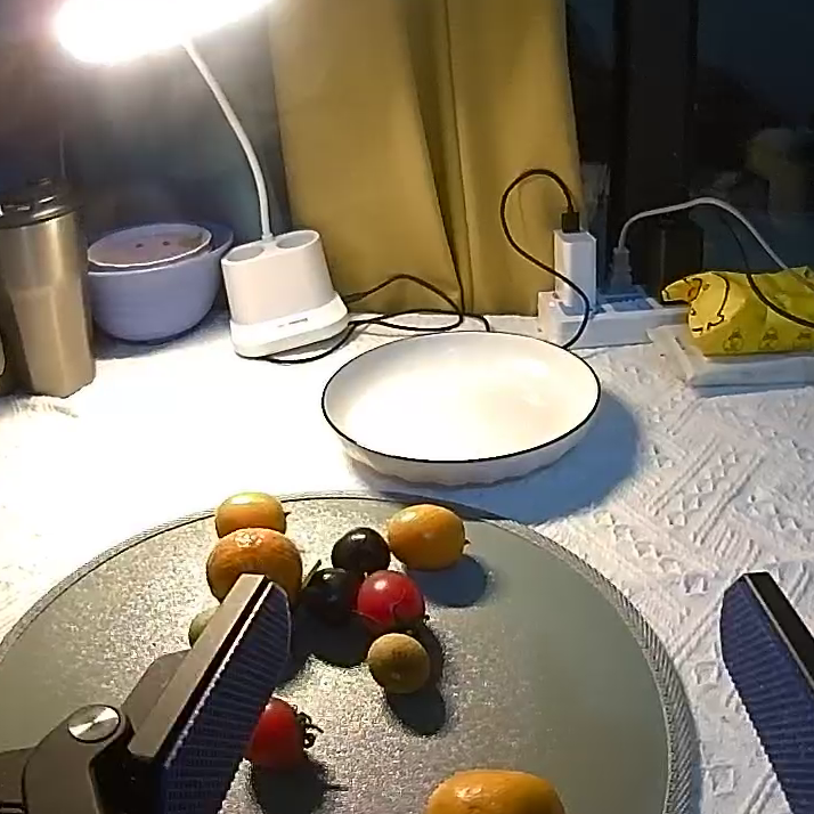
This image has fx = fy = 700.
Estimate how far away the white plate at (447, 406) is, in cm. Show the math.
True size ~ 17.4 cm
Edges: (323, 408), (595, 408)
Size in the image = 595 - 323 = 272 px
Depth = focal length * true size / size in the image = 700 * 17.4 / 272 = 44.8 cm
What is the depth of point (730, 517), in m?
0.370
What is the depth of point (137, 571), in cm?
32.4
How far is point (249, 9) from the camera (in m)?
0.510
